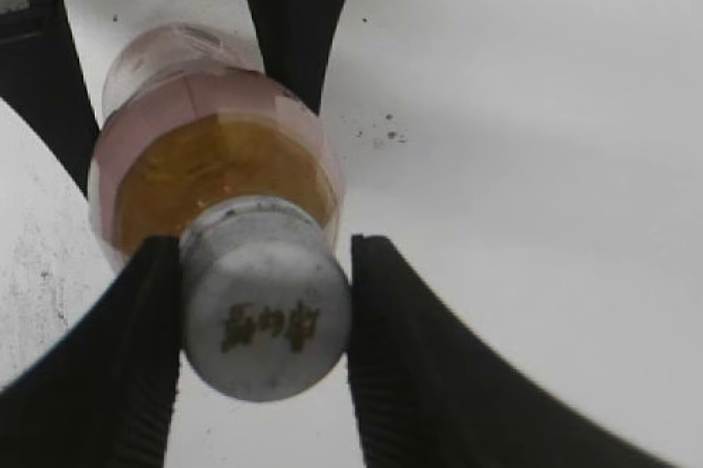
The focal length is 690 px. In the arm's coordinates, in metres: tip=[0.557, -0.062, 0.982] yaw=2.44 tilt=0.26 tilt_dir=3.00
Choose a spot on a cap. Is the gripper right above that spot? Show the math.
Cap: at (268, 318)
Where the gripper would land: (268, 291)
Offset right in the picture ≈ -0.002 m
Offset up in the picture ≈ -0.001 m
Picture right, in the arm's axes = (cos(yaw), sin(yaw)) = (cos(2.44), sin(2.44)) = (-0.764, 0.645)
Picture up, in the arm's axes = (-sin(yaw), cos(yaw)) = (-0.645, -0.764)
Move = offset right · picture right + offset up · picture up = -0.002 · (-0.764, 0.645) + (-0.001) · (-0.645, -0.764) = (0.002, -0.001) m
Goal = tip + move = (0.557, -0.062) + (0.002, -0.001) = (0.559, -0.063) m
Length of the move = √(0.002² + (-0.001)²) = 0.002 m
Lined up (within 0.02 m)? 0.002 < 0.02, so yes
